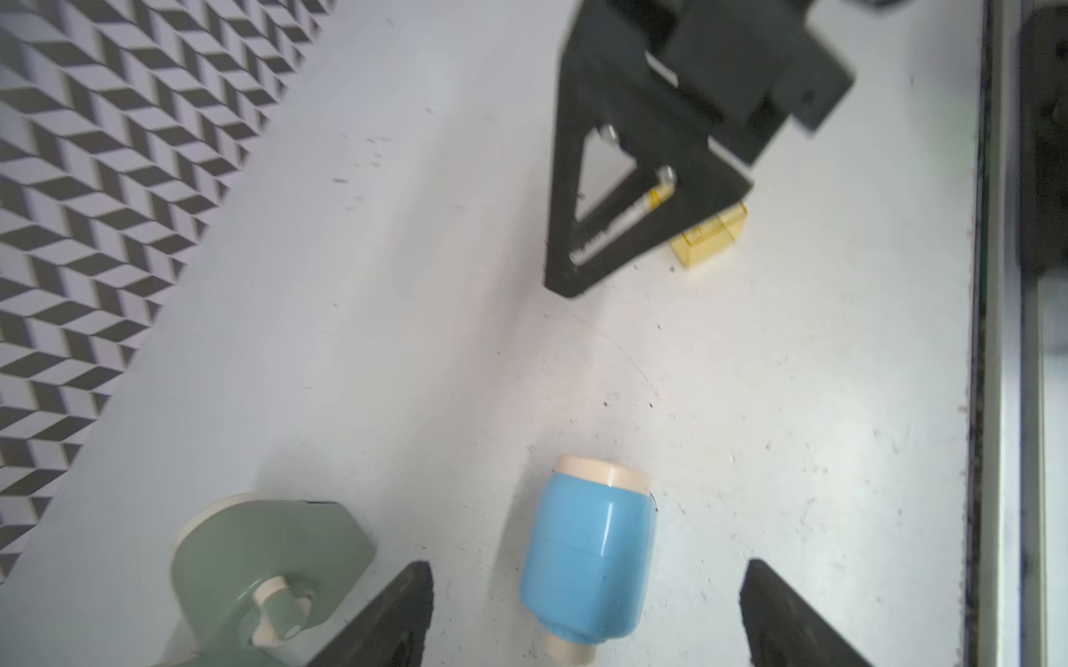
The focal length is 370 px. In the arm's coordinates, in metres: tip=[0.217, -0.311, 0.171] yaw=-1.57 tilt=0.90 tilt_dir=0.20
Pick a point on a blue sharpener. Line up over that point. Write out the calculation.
Blue sharpener: pixel (588, 537)
Where the gripper would land: (605, 556)
Offset right in the picture ≈ -0.007 m
Offset up in the picture ≈ 0.006 m
Picture right, in the arm's axes = (cos(yaw), sin(yaw)) = (cos(-1.57), sin(-1.57)) = (0.001, -1.000)
Picture up, in the arm's axes = (-sin(yaw), cos(yaw)) = (1.000, 0.001)
Move = offset right · picture right + offset up · picture up = -0.007 · (0.001, -1.000) + 0.006 · (1.000, 0.001) = (0.006, 0.007) m
New position = tip + move = (0.217, -0.311) + (0.006, 0.007) = (0.223, -0.304) m
Distance to move = √(0.006² + 0.007²) = 0.009 m
Lined up to begin with (within 0.02 m)? 0.009 < 0.02, so yes
